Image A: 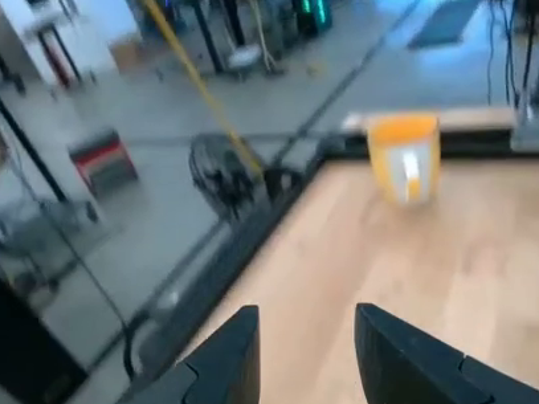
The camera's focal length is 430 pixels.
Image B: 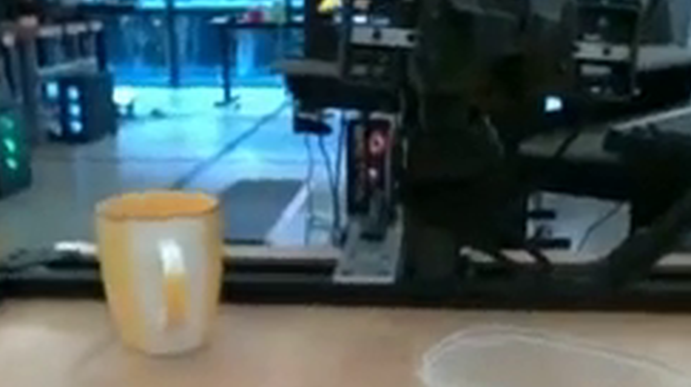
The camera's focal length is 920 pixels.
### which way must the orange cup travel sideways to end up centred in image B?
right

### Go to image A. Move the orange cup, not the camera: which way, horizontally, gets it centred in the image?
left

